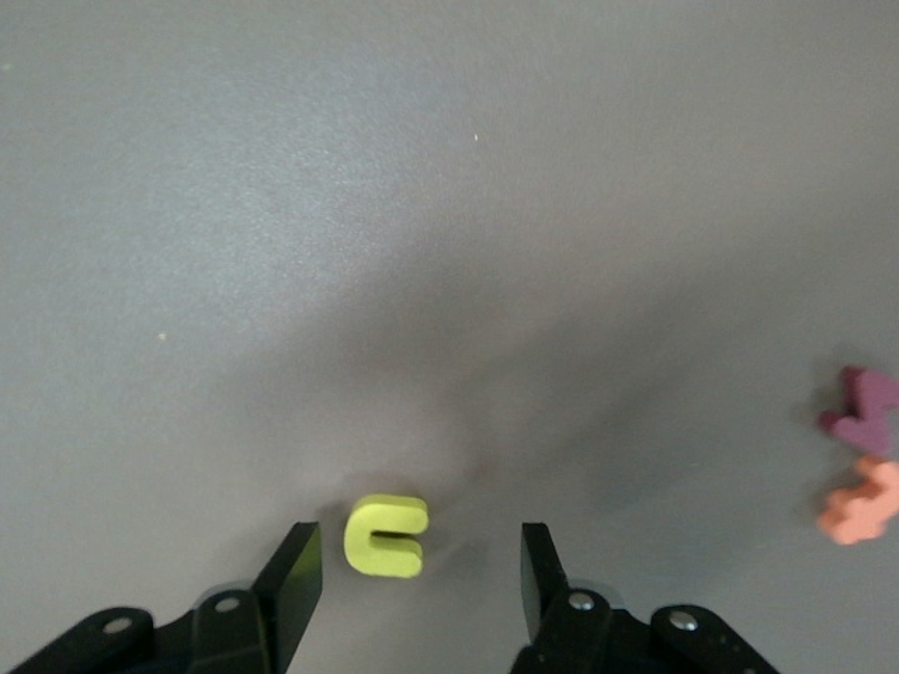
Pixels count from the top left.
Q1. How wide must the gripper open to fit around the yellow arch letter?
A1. 0.9 inches.

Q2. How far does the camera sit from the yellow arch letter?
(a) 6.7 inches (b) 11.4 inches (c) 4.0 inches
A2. a

